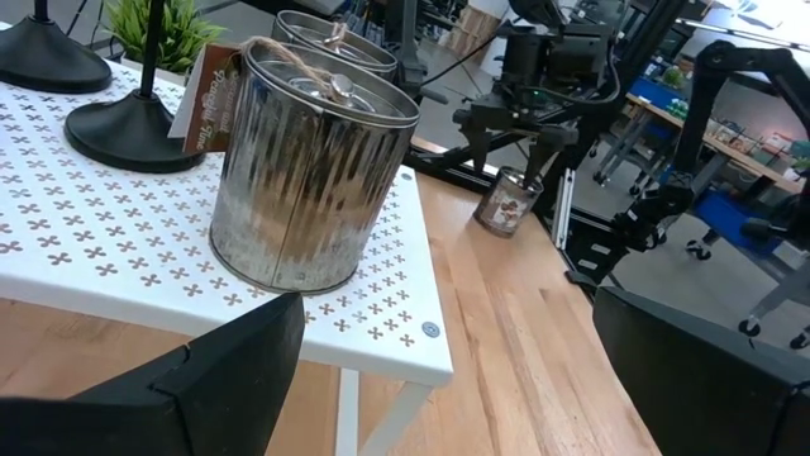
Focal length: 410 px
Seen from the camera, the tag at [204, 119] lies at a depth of 176 millimeters.
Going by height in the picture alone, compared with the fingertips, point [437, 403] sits lower.
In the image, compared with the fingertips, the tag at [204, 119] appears higher.
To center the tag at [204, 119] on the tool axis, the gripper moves 99 millimeters to the left and 41 millimeters up.
